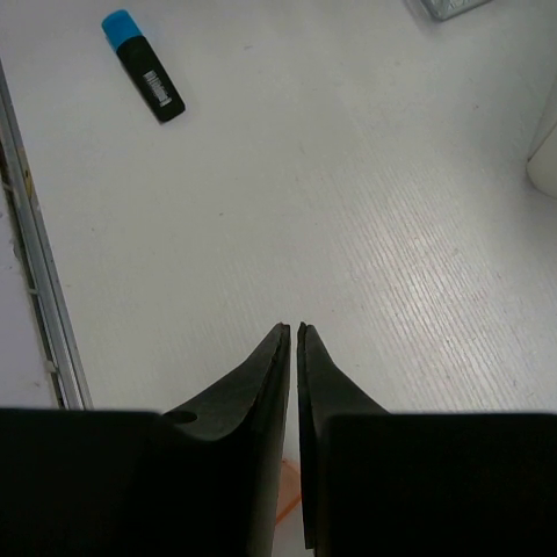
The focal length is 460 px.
Laterally, the marker lies away from the gripper tips by 14 centimeters to the left.
Along the gripper's pointing direction, the marker lies ahead of the fingertips by 30 centimeters.
